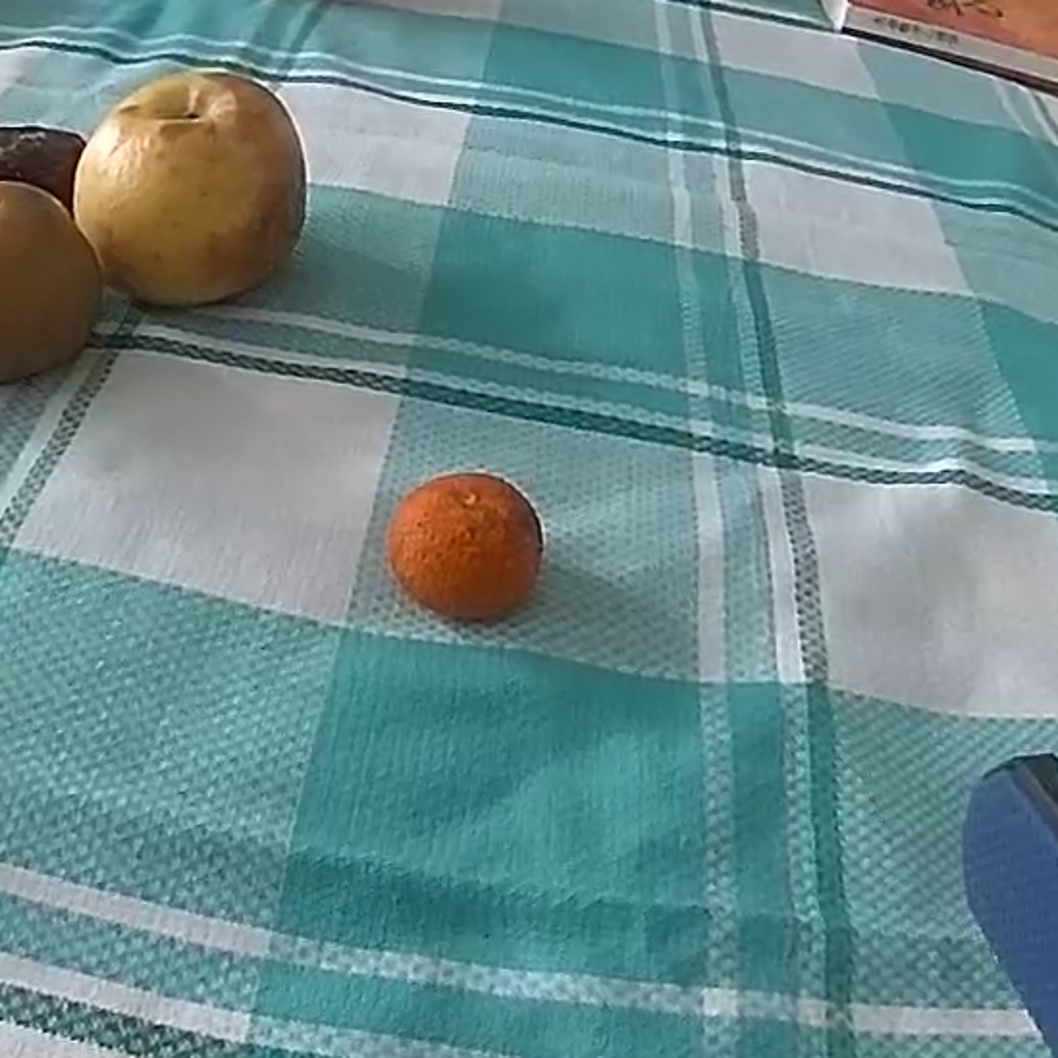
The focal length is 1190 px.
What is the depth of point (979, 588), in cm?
26.8
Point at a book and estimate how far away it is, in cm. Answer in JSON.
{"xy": [1041, 16], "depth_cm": 58.3}
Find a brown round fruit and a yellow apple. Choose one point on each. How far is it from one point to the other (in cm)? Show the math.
Brown round fruit: pixel (4, 276), depth ≈ 26.6 cm
Yellow apple: pixel (197, 180), depth ≈ 29.2 cm
Offset in the image plane ≈ 4.9 cm
Depth offset = 29.2 − 26.6 = 2.6 cm
Total distance = √(offset in the image plane² + depth offset²) = √(4.9² + 2.6²) = 5.5 cm
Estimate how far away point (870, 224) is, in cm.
40.4
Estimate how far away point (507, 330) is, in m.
0.327
